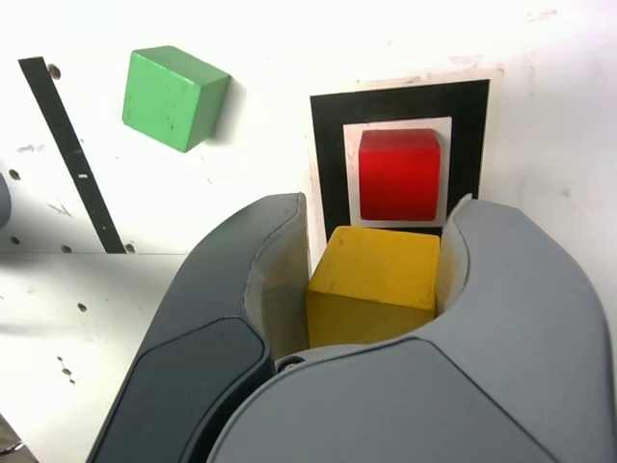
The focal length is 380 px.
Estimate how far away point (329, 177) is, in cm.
24.3
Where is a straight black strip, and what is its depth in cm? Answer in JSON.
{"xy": [69, 155], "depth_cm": 27.3}
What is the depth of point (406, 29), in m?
0.194
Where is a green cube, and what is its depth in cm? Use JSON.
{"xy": [174, 96], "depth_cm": 19.5}
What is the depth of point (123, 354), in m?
0.381
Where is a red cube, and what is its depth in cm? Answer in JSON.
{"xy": [398, 173], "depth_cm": 19.0}
